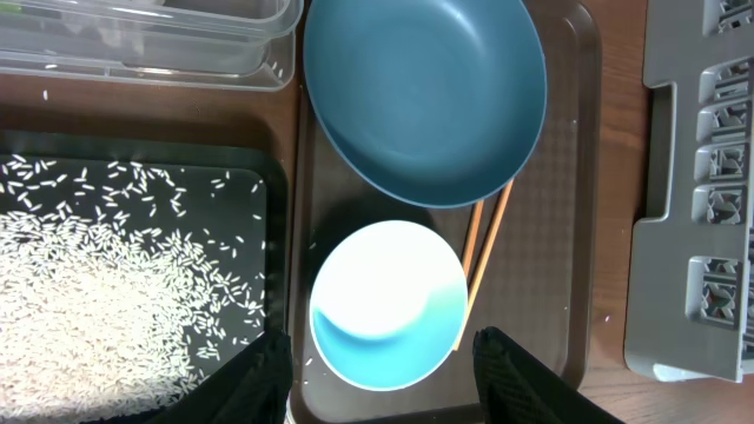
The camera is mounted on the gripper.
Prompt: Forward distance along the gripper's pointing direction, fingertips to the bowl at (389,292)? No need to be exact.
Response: Estimated 18cm.

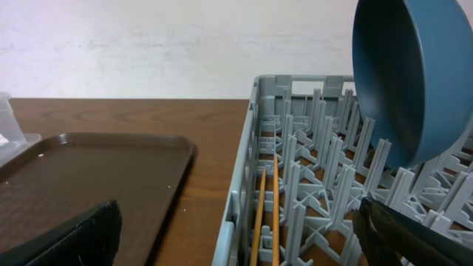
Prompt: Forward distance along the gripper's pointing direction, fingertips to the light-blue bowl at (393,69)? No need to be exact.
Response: Estimated 24cm.

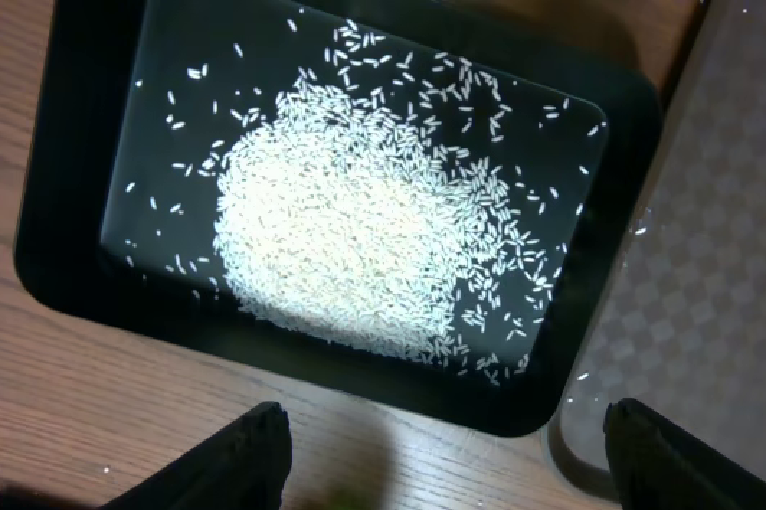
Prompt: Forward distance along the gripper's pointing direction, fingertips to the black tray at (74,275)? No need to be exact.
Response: Estimated 14cm.

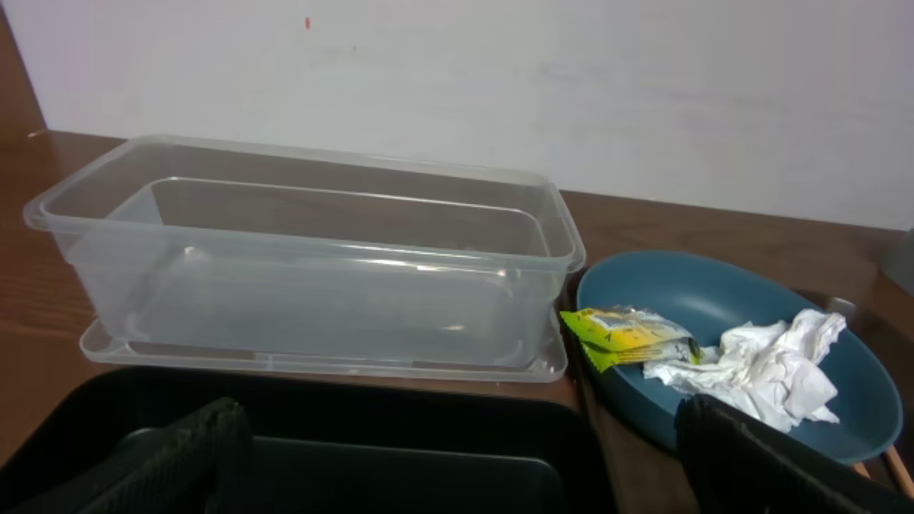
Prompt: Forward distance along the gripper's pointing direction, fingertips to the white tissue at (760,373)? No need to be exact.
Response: Estimated 18cm.

